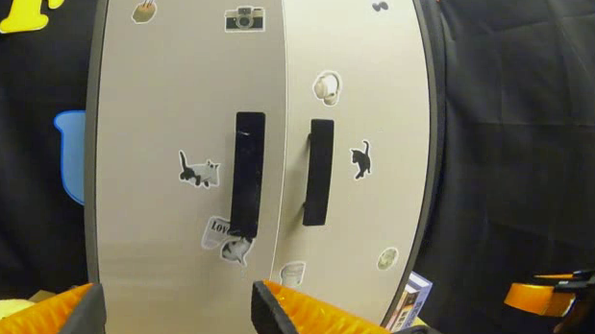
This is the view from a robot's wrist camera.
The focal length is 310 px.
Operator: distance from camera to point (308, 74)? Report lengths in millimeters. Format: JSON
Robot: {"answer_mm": 367}
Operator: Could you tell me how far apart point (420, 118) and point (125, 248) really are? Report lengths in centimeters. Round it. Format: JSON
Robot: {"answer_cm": 45}
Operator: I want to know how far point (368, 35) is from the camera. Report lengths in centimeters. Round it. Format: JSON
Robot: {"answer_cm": 39}
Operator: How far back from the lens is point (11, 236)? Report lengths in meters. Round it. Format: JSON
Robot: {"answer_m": 0.58}
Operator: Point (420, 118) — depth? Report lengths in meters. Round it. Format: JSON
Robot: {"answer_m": 0.43}
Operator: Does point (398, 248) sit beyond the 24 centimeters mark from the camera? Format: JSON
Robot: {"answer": true}
